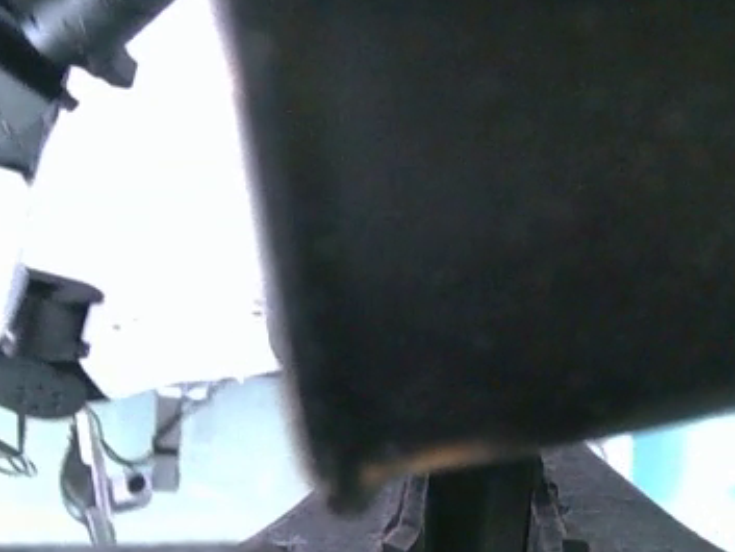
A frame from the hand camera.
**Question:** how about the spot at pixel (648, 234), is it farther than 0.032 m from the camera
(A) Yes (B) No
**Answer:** A

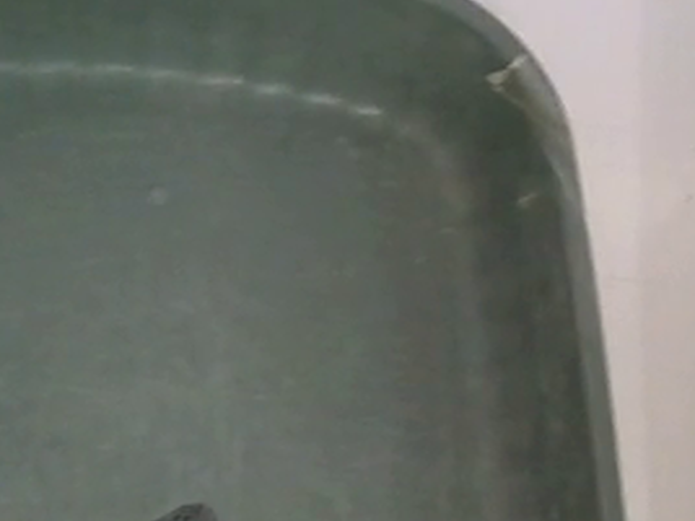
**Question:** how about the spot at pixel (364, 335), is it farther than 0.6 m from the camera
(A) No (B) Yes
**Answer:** A

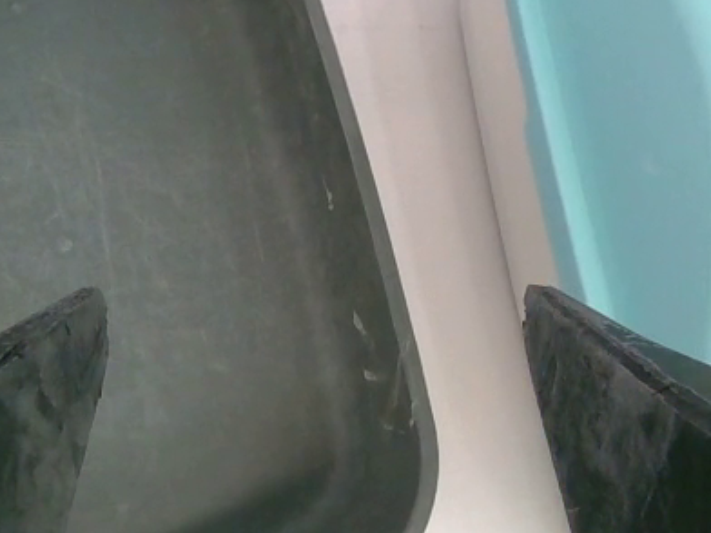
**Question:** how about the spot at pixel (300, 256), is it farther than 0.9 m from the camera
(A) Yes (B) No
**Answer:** B

